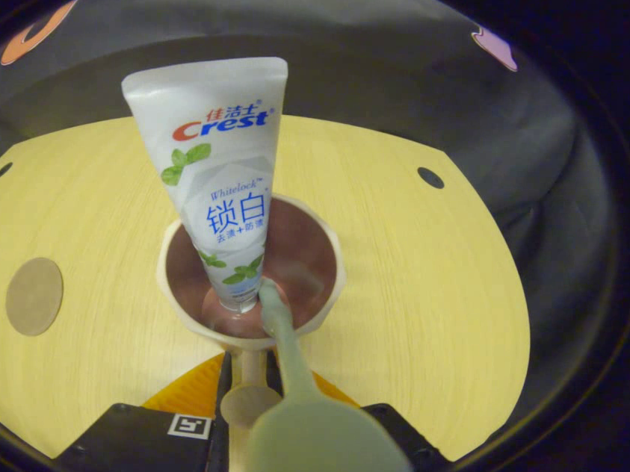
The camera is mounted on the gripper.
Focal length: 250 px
Input: How far from the surface at x=429, y=387 is the surface at x=437, y=244 in centimetres?
Output: That's roughly 18.7 cm.
Input: Which is nearer to the camera, would you say: the surface at x=451, y=281 or the surface at x=429, y=387?
Output: The nearer one is the surface at x=429, y=387.
Input: Work out which of the surface at x=437, y=244 and the surface at x=364, y=266 is closer to the camera.
Output: The surface at x=364, y=266, I think.
